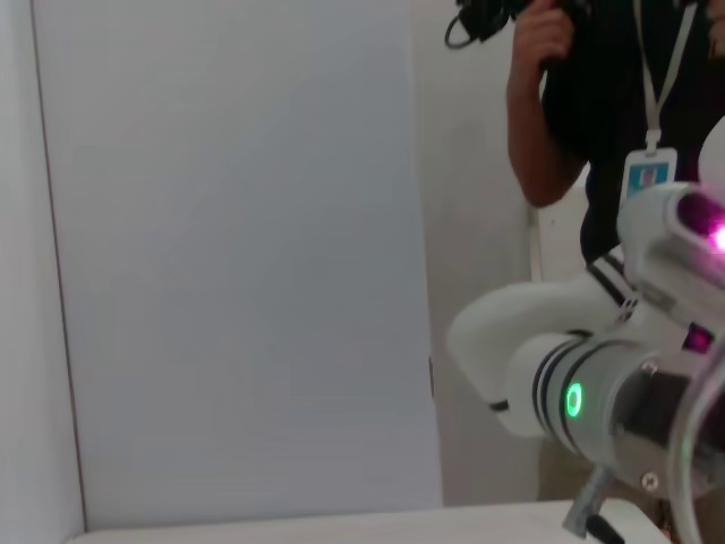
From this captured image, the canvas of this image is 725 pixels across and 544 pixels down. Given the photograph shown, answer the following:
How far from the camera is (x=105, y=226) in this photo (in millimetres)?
761

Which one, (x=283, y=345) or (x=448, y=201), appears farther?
(x=448, y=201)

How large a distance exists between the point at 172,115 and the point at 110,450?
382 mm

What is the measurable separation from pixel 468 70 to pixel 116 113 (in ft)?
2.448

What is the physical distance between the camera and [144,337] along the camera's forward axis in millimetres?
772

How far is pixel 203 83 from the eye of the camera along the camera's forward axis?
0.738m

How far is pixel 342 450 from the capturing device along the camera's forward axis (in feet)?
2.565

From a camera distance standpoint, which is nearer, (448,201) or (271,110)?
(271,110)

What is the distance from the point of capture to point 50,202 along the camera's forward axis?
752 mm

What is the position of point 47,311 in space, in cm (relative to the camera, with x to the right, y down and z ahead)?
(-32.5, 3.8, 73.6)

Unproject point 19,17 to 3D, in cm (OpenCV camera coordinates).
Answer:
(-34.0, -26.1, 70.6)

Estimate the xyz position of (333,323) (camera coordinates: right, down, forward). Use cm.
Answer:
(-2.4, 5.4, 76.1)

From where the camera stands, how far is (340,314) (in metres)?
0.759

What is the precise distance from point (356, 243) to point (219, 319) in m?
0.175

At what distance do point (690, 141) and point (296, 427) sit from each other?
1.691ft

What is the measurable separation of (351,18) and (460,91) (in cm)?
61.8

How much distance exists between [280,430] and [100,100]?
41.0 cm

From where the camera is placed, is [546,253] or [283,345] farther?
[546,253]

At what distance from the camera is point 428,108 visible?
1.313m

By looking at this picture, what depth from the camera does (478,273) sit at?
1322 mm

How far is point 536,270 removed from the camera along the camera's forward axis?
1373 millimetres
